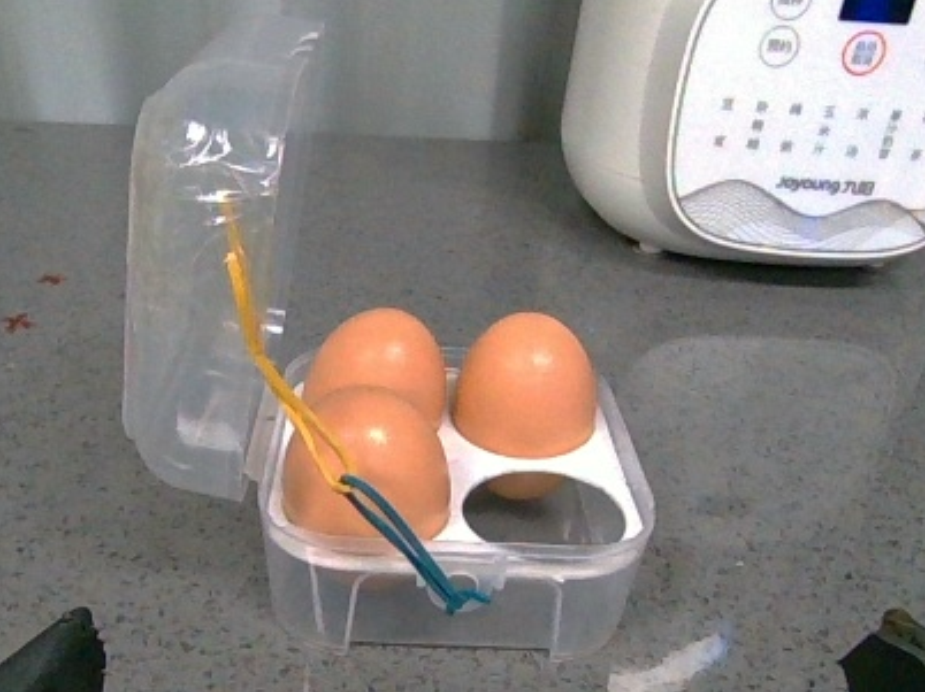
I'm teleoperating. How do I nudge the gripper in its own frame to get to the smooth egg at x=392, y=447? 0.009 meters to the left / 0.037 meters down / 0.109 meters forward
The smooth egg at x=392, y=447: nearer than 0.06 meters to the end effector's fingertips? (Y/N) N
